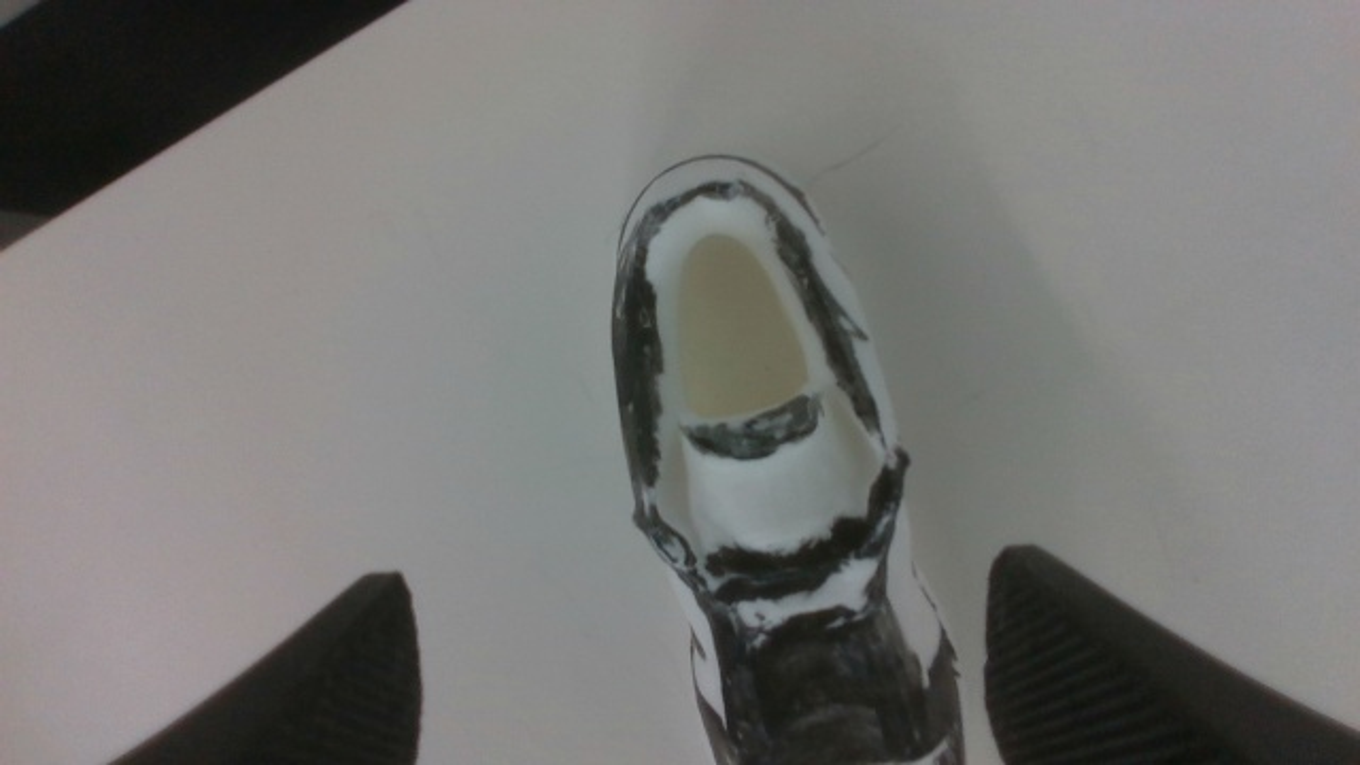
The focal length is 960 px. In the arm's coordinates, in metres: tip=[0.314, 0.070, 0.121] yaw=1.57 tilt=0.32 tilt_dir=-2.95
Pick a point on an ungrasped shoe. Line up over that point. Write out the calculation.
Ungrasped shoe: at (770, 445)
Spot straight below the gripper: (726, 547)
Offset right in the picture ≈ 0.008 m
Offset up in the picture ≈ 0.017 m
Picture right, in the arm's axes = (cos(yaw), sin(yaw)) = (cos(1.57), sin(1.57)) = (0.001, 1.000)
Picture up, in the arm's axes = (-sin(yaw), cos(yaw)) = (-1.000, 0.001)
Move = offset right × picture right + offset up × picture up = 0.008 × (0.001, 1.000) + 0.017 × (-1.000, 0.001) = (-0.017, 0.008) m
Goal = tip + move = (0.314, 0.070) + (-0.017, 0.008) = (0.297, 0.078) m
Length of the move = √((-0.017)² + 0.008²) = 0.019 m
Lined up before the move (within 0.02 m)? 0.019 < 0.02, so yes
